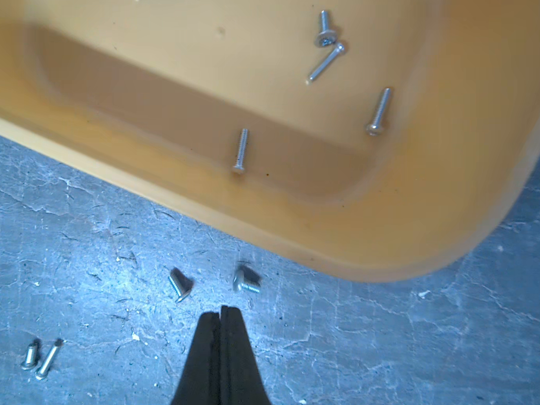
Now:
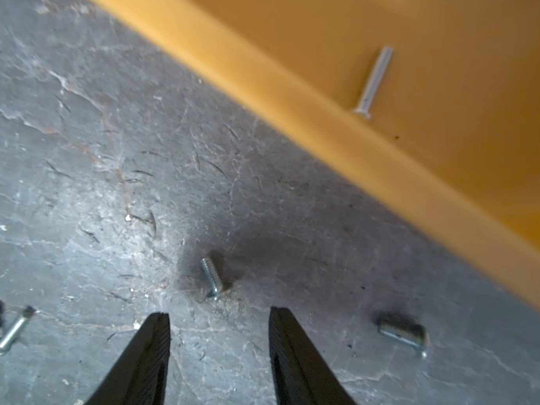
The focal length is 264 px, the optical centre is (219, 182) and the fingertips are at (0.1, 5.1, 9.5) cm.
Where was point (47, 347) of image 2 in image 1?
[73, 369]
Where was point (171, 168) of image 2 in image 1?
[140, 221]
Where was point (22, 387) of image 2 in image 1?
out of view
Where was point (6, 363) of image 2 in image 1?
[45, 389]
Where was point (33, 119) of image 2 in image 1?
[51, 208]
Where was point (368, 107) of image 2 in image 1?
[241, 163]
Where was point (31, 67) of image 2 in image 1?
[47, 177]
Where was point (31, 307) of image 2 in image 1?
[60, 339]
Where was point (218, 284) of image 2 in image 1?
[183, 292]
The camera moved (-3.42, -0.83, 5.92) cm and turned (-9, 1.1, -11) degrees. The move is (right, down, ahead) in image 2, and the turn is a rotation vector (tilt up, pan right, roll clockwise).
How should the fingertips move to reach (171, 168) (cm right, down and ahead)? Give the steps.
In image 1: (140, 221)
Lens distortion: small
With the camera's turn undone = (140, 221) rotated by (9, -1.1, 11) degrees = (133, 163)
Disparity in x = 133 − 171 = -38 px
Pixels from centre = 133 − 219 = -86 px
Depth = (focal length × move right − pixels from centre × move ahead) ÷ disparity = (264 × (-3.42) − (-86) × 5.92) ÷ (-38) = (-902.88 − (-509.12)) ÷ (-38) = -393.76 ÷ (-38) = 10.4 cm
Right of the camera = (x − centre x) × depth ÷ focal length = (171 − 219) × 10.4 ÷ 264 = -1.9 cm
Down from the camera = (y − centre y) × depth ÷ focal length = (168 − 182) × 10.4 ÷ 264 = -0.6 cm
From the fingertips = (right, down, depth) − fingertips = (-1.9, -0.6, 10.4) − (0.1, 5.1, 9.5) = (-2.0, -5.7, 0.9) cm
Between the fingers? no
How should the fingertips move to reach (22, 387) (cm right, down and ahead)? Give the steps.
In image 1: out of view, so can't triangulate
Depth by eye ≈ 13.2 cm
Right of the camera ≈ -9.8 cm
Down from the camera ≈ 9.6 cm
From the fingertips = (right, down, depth) − fingertips = (-9.8, 9.6, 13.2) − (0.1, 5.1, 9.5) = (-9.9, 4.5, 3.7) cm
Between the fingers? no
